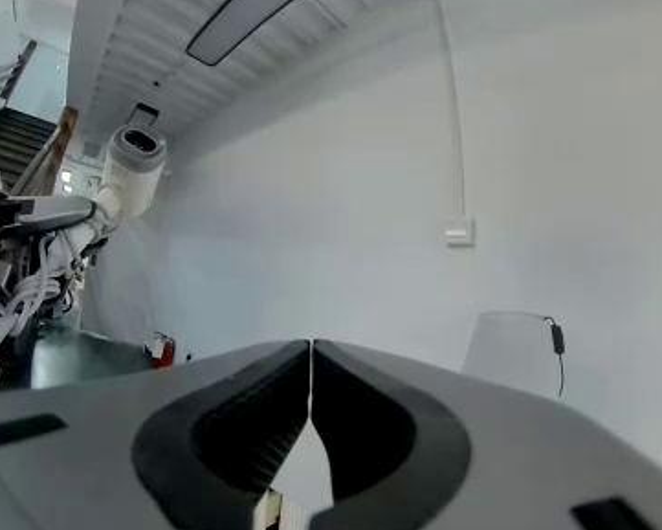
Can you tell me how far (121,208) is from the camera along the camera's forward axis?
0.290 meters

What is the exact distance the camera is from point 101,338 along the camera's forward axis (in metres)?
2.937

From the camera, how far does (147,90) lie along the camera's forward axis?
86.11 inches

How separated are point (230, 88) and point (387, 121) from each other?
1.900 m

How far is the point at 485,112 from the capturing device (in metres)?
0.800

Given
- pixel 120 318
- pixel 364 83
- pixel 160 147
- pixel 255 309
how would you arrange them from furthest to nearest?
pixel 120 318 > pixel 255 309 > pixel 364 83 > pixel 160 147

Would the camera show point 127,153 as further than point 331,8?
No

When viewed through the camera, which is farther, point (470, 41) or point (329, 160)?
point (329, 160)

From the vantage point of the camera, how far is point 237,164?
1982 millimetres

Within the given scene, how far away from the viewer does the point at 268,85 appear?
6.059ft

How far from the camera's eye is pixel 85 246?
0.245 m

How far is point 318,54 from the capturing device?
1.470 meters

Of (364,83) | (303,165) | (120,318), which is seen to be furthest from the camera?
(120,318)

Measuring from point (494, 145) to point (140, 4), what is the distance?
228.7 cm

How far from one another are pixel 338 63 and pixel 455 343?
1519mm

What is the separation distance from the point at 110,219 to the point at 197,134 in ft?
10.885

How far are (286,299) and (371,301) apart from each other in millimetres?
496

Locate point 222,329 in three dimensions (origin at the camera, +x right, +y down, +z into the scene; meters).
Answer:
(-0.715, 0.448, 1.804)

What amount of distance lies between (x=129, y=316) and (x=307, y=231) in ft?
10.992

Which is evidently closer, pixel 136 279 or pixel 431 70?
pixel 431 70

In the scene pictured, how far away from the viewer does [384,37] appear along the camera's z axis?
111.2 cm

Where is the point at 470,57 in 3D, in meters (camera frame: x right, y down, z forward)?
(0.561, -0.772, 0.823)

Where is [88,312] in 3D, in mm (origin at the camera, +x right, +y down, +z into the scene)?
(-3380, 836, 3195)
